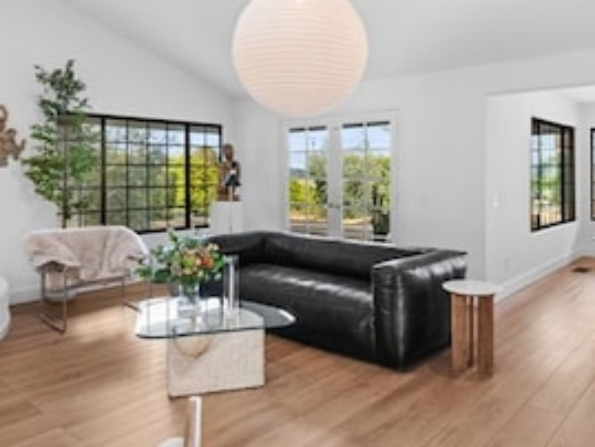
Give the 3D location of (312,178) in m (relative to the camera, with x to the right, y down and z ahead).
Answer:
(0.21, -0.61, 6.16)

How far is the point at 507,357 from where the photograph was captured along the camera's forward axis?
3.64 meters

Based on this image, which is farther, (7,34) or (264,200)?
(264,200)

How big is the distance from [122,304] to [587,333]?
4.17 m

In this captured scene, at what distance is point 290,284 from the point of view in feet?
13.2

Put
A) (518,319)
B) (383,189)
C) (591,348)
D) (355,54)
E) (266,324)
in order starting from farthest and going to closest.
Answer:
(383,189) > (518,319) > (591,348) > (266,324) > (355,54)

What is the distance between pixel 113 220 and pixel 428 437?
4.43m

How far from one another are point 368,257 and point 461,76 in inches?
83.3

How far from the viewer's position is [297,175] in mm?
6362

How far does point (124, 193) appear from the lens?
5.99 metres

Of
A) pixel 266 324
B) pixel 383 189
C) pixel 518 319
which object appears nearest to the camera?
pixel 266 324

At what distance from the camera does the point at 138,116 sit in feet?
19.6

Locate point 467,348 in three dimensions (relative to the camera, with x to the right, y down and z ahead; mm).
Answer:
(1149, 798, 3448)

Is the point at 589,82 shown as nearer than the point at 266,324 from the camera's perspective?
No

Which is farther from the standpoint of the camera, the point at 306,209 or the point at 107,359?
the point at 306,209

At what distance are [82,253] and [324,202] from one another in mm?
2678

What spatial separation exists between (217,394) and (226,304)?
0.56 metres

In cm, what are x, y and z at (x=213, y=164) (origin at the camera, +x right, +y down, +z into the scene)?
(-111, -85, 675)

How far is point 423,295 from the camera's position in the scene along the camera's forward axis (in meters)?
3.49

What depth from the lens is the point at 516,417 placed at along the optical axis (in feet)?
9.12

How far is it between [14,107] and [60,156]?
641 millimetres

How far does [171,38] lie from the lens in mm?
5411

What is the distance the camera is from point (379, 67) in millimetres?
5103
